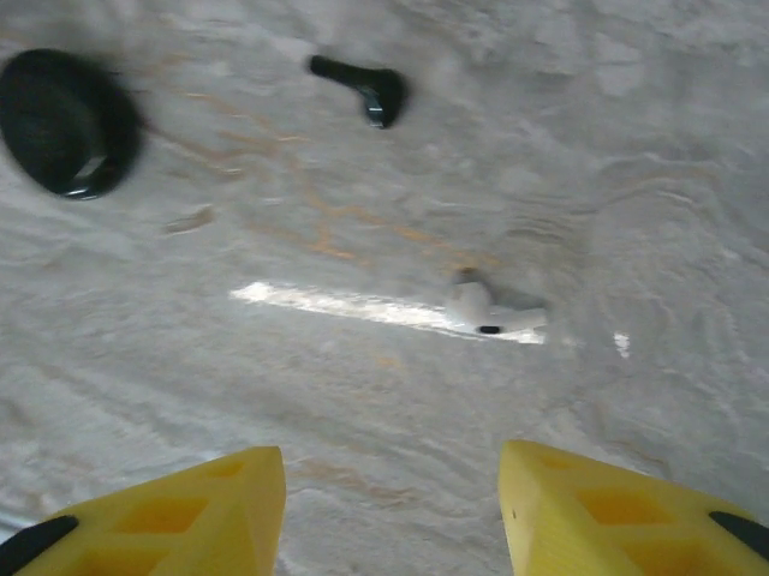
- Scanning the photo from its right edge to its left, does the centre come before or after the black round disc seen at (65, 119)?
= before
- From the viewpoint of someone standing in front of the camera but facing toward the lens, on which side, right or left, does the black round disc seen at (65, 119) sit relative to the black earbud seen at (362, 88)?
= right
